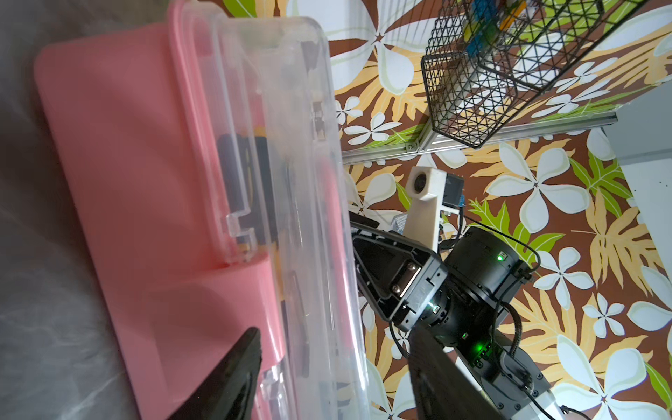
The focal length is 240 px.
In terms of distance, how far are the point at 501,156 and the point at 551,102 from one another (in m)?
0.167

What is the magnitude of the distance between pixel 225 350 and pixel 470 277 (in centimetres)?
24.2

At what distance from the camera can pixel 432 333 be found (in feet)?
0.830

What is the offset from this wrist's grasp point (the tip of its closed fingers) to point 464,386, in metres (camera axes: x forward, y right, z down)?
(-0.029, 0.037, -0.005)

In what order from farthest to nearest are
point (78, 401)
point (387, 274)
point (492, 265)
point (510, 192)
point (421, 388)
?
point (510, 192) → point (492, 265) → point (387, 274) → point (78, 401) → point (421, 388)

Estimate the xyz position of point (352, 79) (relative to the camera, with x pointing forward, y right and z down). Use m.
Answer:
(0.430, 0.032, -0.218)

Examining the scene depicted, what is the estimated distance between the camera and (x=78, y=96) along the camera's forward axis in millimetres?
99

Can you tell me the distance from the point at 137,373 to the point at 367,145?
0.659 m

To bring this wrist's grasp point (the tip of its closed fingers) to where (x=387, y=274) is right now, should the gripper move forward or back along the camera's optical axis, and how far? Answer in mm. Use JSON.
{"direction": "forward", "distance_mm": 102}

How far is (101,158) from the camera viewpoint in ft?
0.344

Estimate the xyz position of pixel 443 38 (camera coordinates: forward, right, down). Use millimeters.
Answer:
(353, 164, -237)

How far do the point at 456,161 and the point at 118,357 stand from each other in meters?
0.798

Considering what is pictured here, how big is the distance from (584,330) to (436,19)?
78.2 cm

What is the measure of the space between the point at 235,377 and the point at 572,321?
86.8 cm

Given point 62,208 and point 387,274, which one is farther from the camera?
point 387,274

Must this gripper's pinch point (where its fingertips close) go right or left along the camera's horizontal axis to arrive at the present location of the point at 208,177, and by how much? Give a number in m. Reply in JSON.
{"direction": "left", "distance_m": 0.055}

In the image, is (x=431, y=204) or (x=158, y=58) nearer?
(x=158, y=58)

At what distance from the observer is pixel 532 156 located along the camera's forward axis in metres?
0.711

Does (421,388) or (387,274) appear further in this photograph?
(387,274)

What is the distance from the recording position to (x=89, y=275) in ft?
0.396

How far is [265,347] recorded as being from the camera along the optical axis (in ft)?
0.382

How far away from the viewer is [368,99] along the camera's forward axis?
0.493 m

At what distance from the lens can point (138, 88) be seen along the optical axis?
0.317 ft

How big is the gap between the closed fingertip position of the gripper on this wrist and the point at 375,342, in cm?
62.3

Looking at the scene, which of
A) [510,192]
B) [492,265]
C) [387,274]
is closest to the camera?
[387,274]

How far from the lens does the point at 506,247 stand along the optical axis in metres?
0.249

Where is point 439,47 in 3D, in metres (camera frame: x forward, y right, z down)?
(0.365, 0.163, -0.232)
